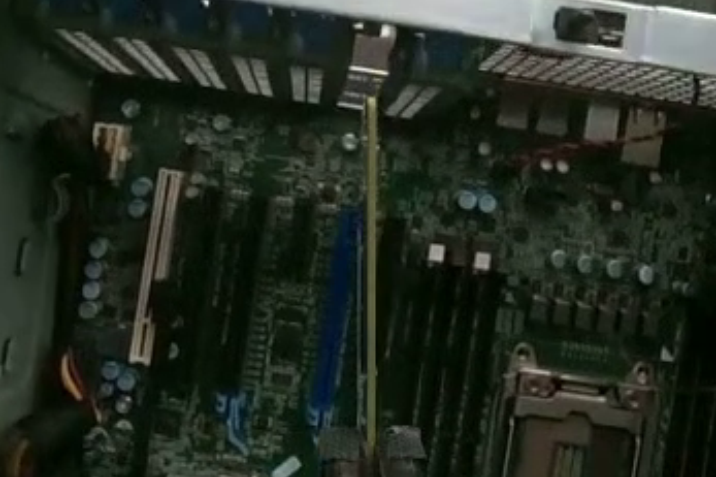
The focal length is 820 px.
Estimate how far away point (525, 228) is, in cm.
37.0
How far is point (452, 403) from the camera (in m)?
0.367
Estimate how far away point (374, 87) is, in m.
0.298
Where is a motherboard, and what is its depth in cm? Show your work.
Pixel: (551, 240)
Endpoints: (80, 317), (684, 338)
Apparent span = √((684 - 80)² + (338 - 317)²) = 604 px
Physical span ≈ 27.4 cm
Distance = focal length · physical span / apparent span = 820 · 27.4 / 604 = 37.2 cm
